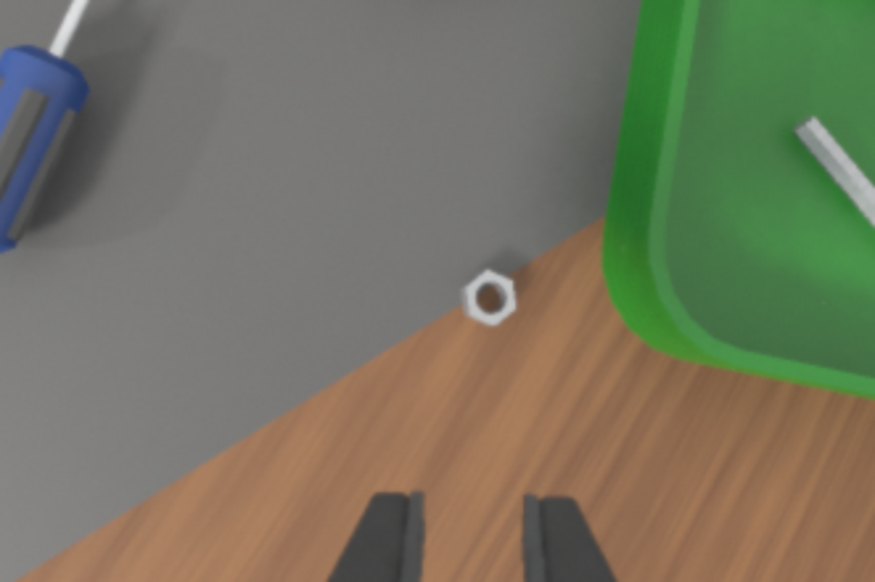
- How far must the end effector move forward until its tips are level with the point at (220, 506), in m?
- 0.038 m along the approach axis.
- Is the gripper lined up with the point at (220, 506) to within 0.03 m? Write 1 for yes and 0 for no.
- 0
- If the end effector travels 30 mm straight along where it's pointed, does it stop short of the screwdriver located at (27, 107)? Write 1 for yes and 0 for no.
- 1
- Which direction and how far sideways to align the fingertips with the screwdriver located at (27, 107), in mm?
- Approximately 99 mm to the left.
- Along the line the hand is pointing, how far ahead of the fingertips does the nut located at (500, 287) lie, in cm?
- 8.0 cm in the pointing direction.
